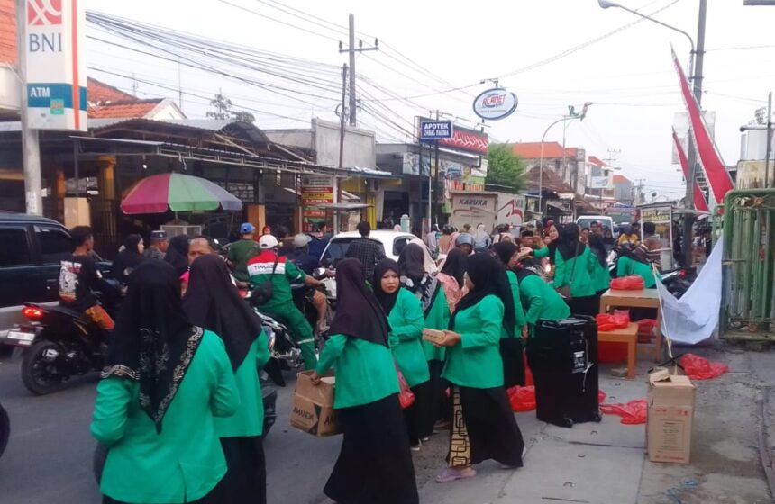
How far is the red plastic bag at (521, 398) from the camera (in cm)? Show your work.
Edge pixels: (508, 398), (535, 398)
True size ~ 26.8 cm
Size in the image = 535 - 508 = 27 px
Focal length ~ 700 px
Depth = focal length * true size / size in the image = 700 * 26.8 / 27 = 694.8 cm
